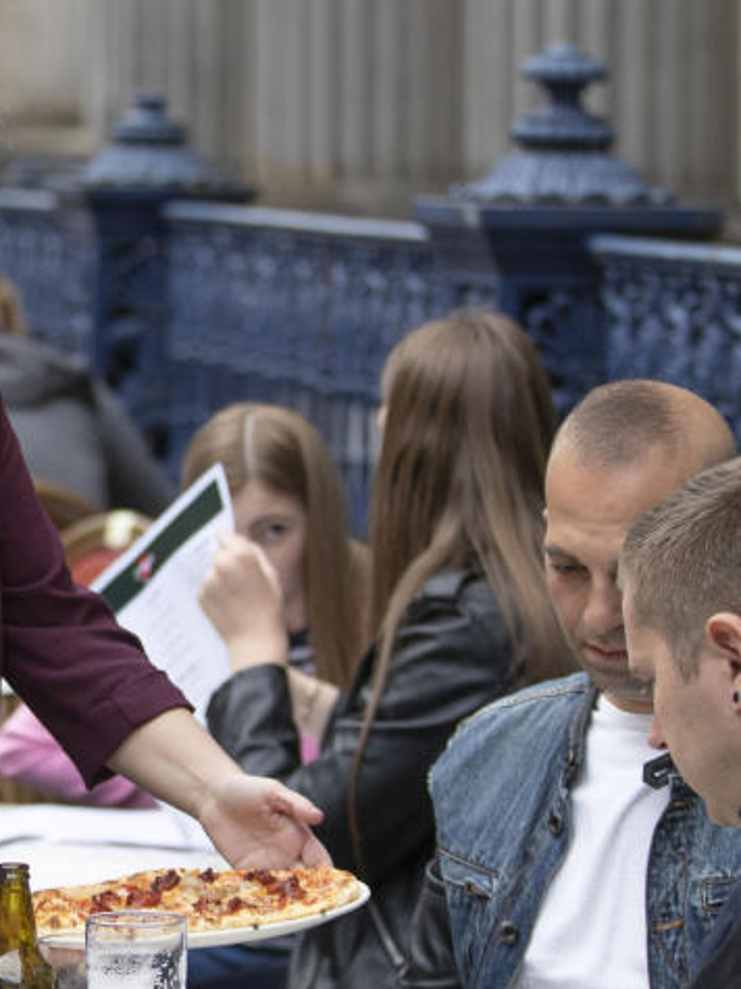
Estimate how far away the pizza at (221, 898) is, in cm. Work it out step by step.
Opposite edges: (32, 904), (365, 898)
Real size ~ 38.6 cm
Size in pixels = sqrt((365 - 32)**2 + (904 - 898)**2) = 333 px
Focal length ~ 5090 px
Depth = focal length * real size / size in pixels = 5090 * 38.6 / 333 = 590.0 cm
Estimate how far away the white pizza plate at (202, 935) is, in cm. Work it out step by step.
Opposite edges: (41, 944), (368, 901)
Real size ~ 35.4 cm
Size in pixels = sqrt((368 - 41)**2 + (944 - 901)**2) = 330 px
Depth = focal length * real size / size in pixels = 5090 * 35.4 / 330 = 546.0 cm
